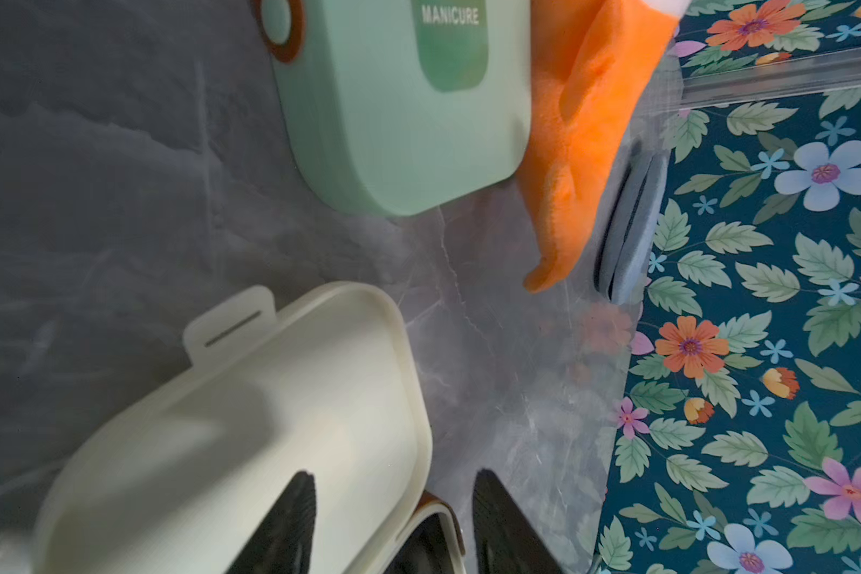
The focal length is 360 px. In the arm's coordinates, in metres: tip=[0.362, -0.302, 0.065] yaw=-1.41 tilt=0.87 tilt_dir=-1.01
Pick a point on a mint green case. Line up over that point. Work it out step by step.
Mint green case: at (375, 98)
Where the gripper would land: (304, 422)
Gap right in the image ≈ 0.009 m
Gap up in the image ≈ 0.096 m
Image right, in the arm's axes = (cos(yaw), sin(yaw)) = (cos(-1.41), sin(-1.41)) = (0.160, -0.987)
Image up, in the arm's axes = (-sin(yaw), cos(yaw)) = (0.987, 0.160)
Move = gap right * image right + gap up * image up = 0.009 * (0.160, -0.987) + 0.096 * (0.987, 0.160) = (0.096, 0.006) m
Target = tip + move = (0.362, -0.302) + (0.096, 0.006) = (0.458, -0.296) m
Distance to move = sqrt(0.096^2 + 0.006^2) = 0.096 m
Lined up before moving (within 0.02 m)? 0.096 >= 0.02, so no
